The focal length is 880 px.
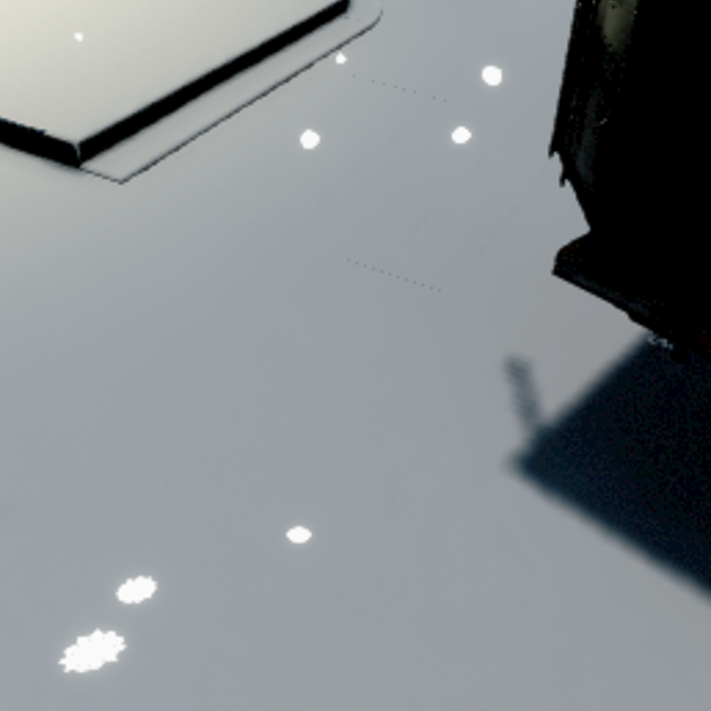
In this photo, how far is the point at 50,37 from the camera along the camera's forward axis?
8906 mm

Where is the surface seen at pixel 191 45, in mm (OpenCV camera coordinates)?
(-1597, -3126, 8903)

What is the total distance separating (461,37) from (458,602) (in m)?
7.65

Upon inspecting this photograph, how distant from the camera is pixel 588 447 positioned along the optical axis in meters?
5.17

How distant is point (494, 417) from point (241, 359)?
165 cm

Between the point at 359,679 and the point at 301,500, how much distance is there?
1076mm

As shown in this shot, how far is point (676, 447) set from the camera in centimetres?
519

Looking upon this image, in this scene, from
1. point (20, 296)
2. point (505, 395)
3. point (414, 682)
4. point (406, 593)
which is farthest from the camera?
point (20, 296)

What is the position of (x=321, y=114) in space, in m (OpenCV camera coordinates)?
(-0.29, -2.33, 8.43)

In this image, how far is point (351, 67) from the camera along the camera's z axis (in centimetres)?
931

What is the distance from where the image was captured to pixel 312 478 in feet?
16.3

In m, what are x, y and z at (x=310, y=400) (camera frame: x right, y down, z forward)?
(-0.24, 0.26, 5.42)

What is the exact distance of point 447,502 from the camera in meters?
4.85

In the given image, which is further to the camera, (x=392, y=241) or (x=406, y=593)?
(x=392, y=241)

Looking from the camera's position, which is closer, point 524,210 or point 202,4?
point 524,210

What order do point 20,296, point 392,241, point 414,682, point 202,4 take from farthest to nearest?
point 202,4 > point 392,241 > point 20,296 > point 414,682

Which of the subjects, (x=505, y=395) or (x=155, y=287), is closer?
(x=505, y=395)

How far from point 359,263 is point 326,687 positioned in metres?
3.31

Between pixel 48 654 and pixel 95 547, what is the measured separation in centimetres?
59

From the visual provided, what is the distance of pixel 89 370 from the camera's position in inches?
221

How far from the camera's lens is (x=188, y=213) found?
7.01m

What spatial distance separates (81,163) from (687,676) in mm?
5915

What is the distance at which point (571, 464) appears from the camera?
5056 mm
